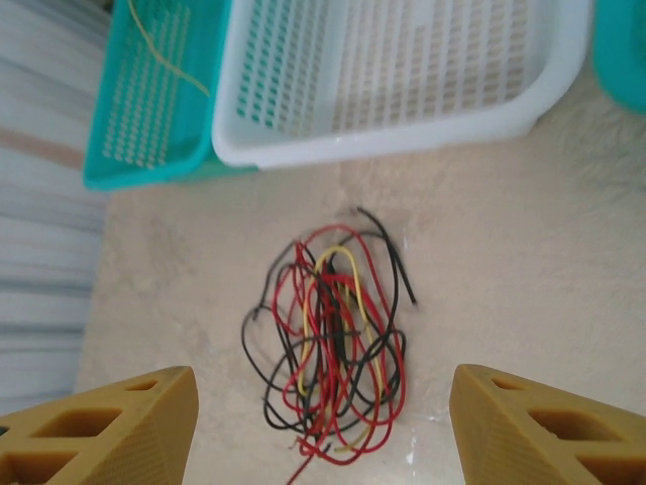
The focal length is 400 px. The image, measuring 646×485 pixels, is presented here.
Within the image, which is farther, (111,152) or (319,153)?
(111,152)

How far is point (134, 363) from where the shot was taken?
543 millimetres

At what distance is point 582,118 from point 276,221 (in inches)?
10.98

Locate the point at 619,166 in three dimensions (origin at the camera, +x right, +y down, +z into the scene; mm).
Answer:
(185, -46, 244)

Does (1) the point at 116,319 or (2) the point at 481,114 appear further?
(1) the point at 116,319

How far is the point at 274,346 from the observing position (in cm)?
39.2

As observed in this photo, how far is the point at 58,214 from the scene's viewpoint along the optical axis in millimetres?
679

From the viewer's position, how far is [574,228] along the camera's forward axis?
0.253 metres

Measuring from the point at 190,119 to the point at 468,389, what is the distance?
551 millimetres

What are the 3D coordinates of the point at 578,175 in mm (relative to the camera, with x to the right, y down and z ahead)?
(168, -42, 257)

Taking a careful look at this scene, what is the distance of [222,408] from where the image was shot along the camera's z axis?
1.386 ft

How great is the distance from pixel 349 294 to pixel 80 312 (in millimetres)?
594

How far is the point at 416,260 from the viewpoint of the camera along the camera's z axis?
12.46 inches

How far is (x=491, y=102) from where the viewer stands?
29.4 cm

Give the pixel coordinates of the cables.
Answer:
(333,344)

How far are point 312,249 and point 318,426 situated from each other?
15.6 centimetres

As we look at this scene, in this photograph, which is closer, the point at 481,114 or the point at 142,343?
the point at 481,114

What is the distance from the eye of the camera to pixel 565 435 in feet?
0.239
